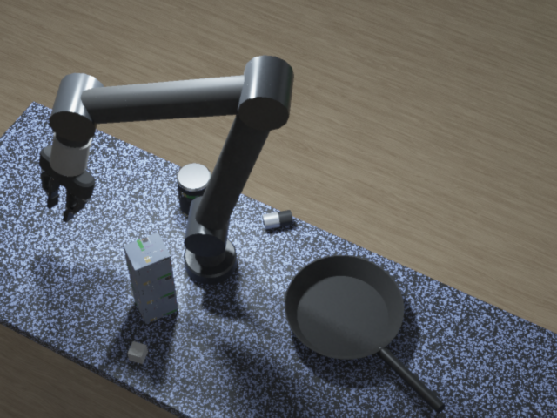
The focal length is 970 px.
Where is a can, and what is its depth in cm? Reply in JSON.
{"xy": [191, 184], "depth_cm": 202.1}
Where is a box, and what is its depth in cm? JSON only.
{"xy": [151, 277], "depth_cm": 182.9}
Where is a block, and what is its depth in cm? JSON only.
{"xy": [137, 352], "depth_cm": 188.4}
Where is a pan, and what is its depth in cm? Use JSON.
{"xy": [350, 313], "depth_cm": 196.8}
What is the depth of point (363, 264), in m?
2.000
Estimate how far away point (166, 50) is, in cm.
325.8
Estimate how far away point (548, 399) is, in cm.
187.0
